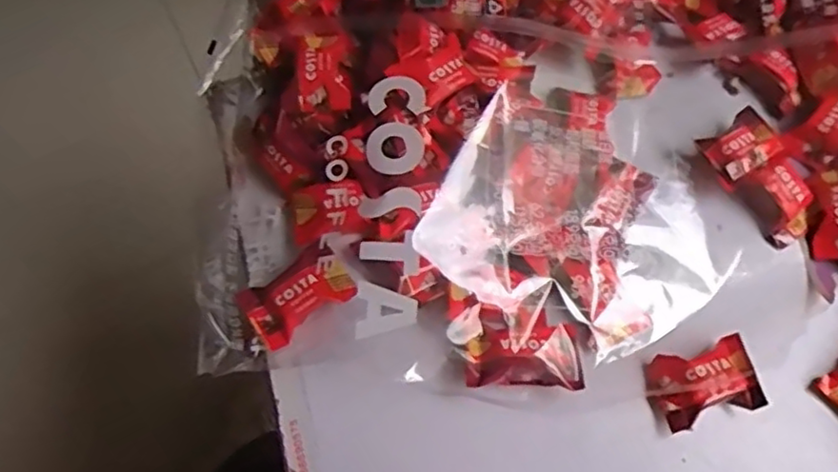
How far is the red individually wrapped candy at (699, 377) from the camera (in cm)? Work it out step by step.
Opposite edges: (648, 399), (754, 368)
True span ≈ 5.8 cm
Apparent span = √((754 - 648)² + (399 - 368)²) = 110 px
Focal length ≈ 650 px
Depth = focal length · true span / apparent span = 650 · 5.8 / 110 = 34.3 cm
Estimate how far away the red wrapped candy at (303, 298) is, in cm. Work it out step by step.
Opposite edges: (251, 327), (343, 266)
True span ≈ 6.0 cm
Apparent span = √((343 - 251)² + (327 - 266)²) = 110 px
Depth = focal length · true span / apparent span = 650 · 6.0 / 110 = 35.5 cm
